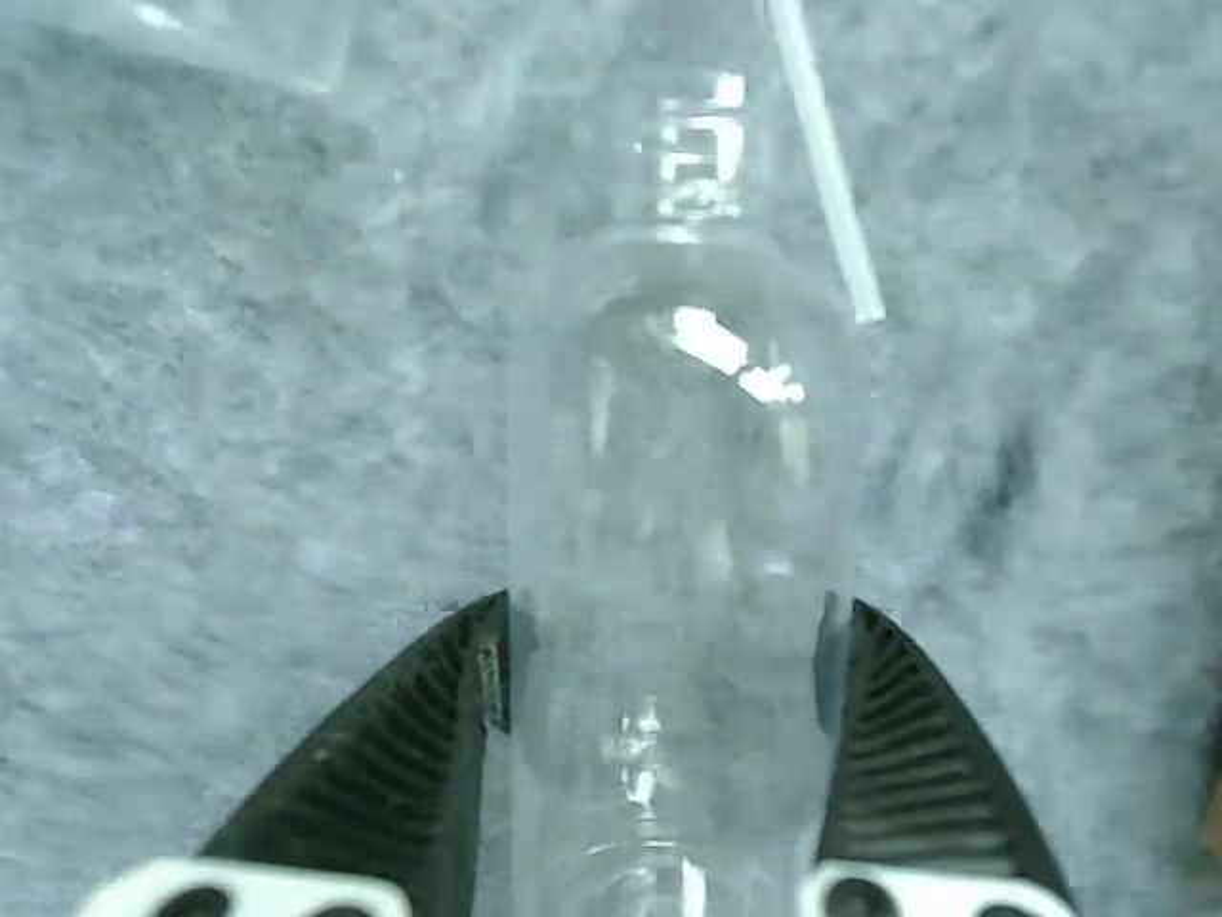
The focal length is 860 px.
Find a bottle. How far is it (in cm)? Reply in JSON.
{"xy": [684, 419], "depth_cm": 11.1}
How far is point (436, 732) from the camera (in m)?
0.098
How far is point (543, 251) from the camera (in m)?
0.114
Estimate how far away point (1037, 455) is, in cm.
12.1
